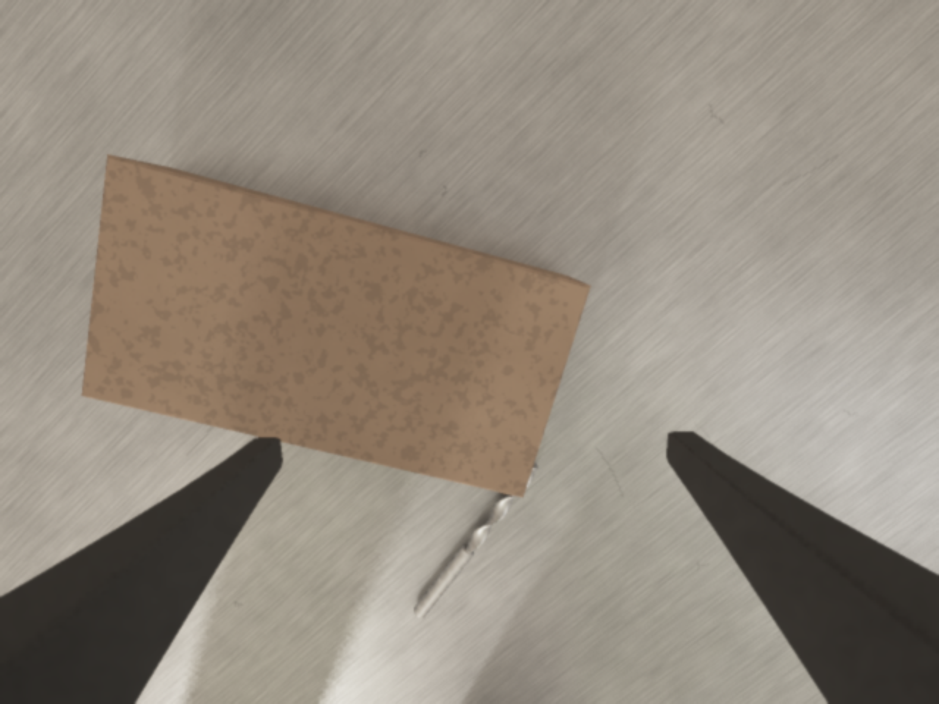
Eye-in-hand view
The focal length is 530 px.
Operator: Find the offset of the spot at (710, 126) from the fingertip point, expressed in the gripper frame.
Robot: Move the gripper 0.075 m right, 0.084 m up and 0.057 m forward.
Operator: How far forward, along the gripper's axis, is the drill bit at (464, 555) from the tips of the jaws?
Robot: Approx. 0.046 m.
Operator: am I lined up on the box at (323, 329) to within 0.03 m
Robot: No.
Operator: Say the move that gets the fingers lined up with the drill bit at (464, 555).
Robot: It needs 0.003 m left and 0.064 m down.
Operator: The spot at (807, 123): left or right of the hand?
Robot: For the spot at (807, 123), it's right.
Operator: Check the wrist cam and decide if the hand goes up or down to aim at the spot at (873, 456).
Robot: Camera frame says down.
